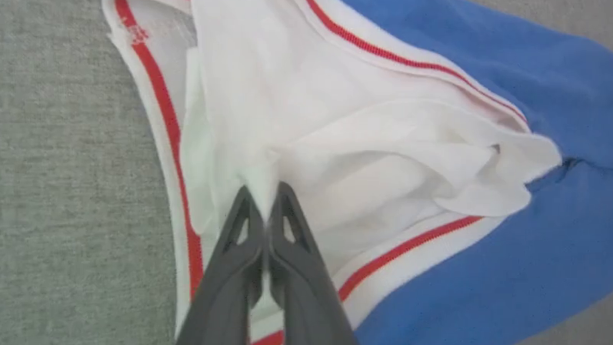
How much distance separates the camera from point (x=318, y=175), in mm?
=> 131
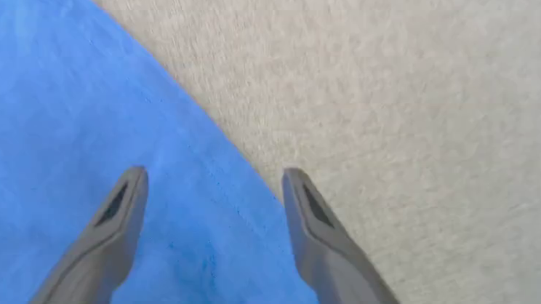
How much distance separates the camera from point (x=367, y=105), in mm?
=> 184
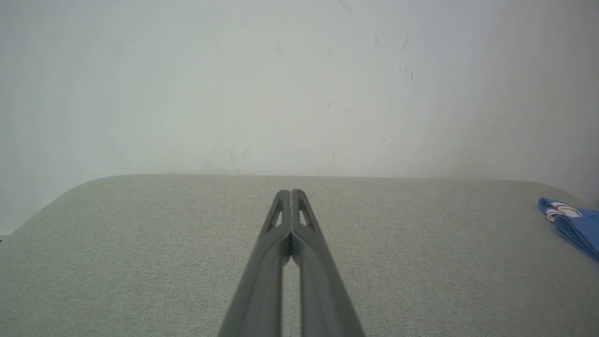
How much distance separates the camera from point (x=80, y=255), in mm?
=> 271
